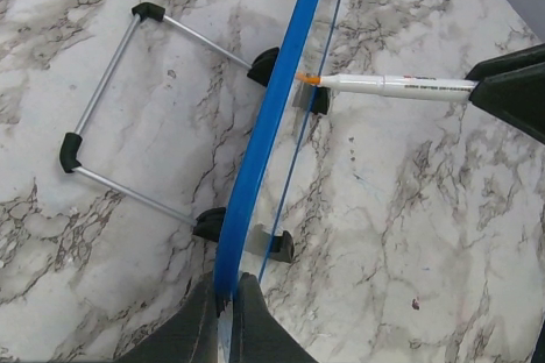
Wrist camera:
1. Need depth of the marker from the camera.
21.0 cm
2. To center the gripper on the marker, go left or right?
Right
